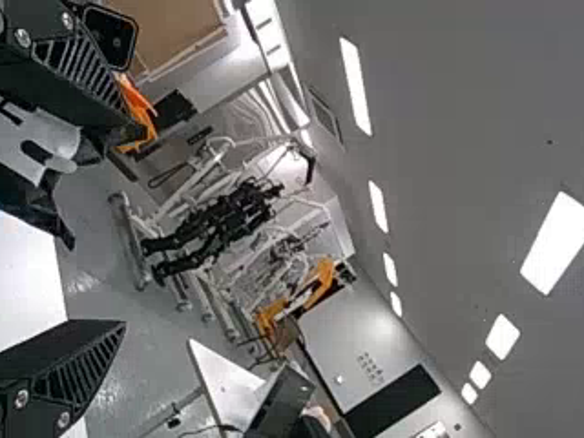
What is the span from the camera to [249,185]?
132.55 inches

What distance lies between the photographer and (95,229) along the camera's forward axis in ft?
9.629

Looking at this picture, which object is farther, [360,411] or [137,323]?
[360,411]

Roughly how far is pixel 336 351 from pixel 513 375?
334.0 cm

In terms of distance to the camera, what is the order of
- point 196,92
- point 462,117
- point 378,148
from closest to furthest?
point 462,117 < point 378,148 < point 196,92

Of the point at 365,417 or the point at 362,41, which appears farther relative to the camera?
the point at 365,417

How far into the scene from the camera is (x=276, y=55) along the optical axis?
4.747m

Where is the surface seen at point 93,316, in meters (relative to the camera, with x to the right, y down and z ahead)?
(-1.136, 0.560, 2.193)

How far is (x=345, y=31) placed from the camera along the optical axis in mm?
3858

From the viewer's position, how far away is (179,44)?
3592 mm

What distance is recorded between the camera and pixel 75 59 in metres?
0.135

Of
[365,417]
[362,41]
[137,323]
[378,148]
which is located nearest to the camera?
[137,323]

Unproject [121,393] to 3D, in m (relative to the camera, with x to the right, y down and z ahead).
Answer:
(-0.897, 0.916, 2.016)

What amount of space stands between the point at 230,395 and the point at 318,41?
4271 mm

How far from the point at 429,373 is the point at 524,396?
8.273 feet

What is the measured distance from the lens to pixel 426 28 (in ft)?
9.237

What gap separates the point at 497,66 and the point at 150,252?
111.93 inches

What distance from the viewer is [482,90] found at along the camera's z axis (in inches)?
105.98

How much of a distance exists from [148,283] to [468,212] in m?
2.946

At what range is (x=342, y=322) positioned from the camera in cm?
805.1

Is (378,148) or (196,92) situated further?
(196,92)

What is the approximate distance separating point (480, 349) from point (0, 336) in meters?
6.324

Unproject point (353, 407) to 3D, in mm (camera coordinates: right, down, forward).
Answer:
(1154, 3615, 7656)
